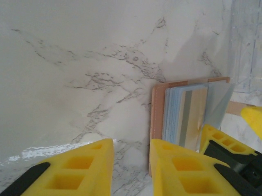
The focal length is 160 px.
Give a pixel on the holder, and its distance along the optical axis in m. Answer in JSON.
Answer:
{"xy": [157, 107], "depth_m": 0.162}

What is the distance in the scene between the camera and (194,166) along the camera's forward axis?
0.220 feet

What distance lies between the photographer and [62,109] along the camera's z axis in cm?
11.1

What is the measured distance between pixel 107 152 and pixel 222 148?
131 mm

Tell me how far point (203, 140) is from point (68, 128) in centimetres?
14.9

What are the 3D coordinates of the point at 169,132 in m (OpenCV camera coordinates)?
(0.041, 0.037, 0.170)

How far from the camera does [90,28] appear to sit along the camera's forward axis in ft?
0.366

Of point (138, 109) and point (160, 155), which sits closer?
point (160, 155)

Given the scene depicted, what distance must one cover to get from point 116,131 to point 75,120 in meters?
0.041

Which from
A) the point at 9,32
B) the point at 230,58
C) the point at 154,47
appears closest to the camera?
the point at 9,32

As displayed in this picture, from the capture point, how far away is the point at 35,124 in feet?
0.336

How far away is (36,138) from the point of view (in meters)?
0.104

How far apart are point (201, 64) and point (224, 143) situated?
0.098 metres

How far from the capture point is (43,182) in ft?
0.174

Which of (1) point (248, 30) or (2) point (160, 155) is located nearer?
(2) point (160, 155)

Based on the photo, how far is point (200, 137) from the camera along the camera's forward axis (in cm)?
20.7

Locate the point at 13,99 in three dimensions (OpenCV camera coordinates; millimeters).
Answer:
(-69, 1, 93)

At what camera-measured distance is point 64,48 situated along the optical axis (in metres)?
0.104
